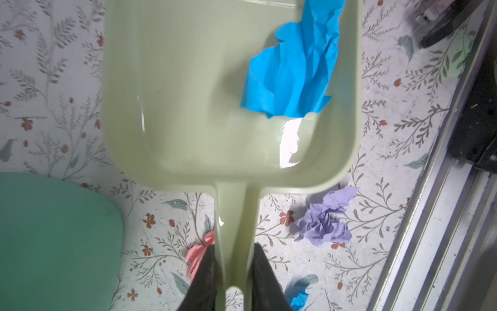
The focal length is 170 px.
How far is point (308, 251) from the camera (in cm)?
20.5
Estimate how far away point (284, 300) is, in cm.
6.2
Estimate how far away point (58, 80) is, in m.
0.224
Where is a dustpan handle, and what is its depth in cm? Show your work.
Location: (237, 197)
Edges: (215, 246), (253, 247)
Apparent span = sqrt((253 - 215)^2 + (247 - 246)^2) = 38 px
Real span ≈ 1.7 cm
Distance from the camera = focal length * real span / apparent span = 170 * 1.7 / 38 = 7.6 cm
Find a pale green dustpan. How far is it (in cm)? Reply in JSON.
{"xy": [182, 137], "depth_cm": 10.1}
